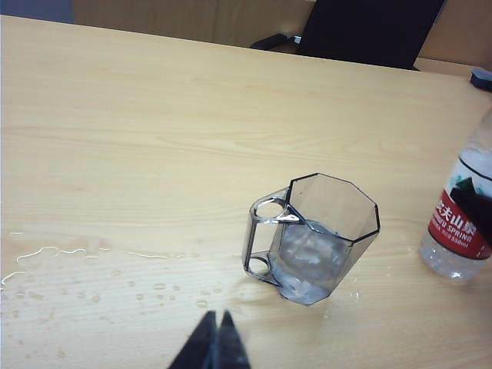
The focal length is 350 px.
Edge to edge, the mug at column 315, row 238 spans nine centimetres.
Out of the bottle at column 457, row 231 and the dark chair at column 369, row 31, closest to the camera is the bottle.
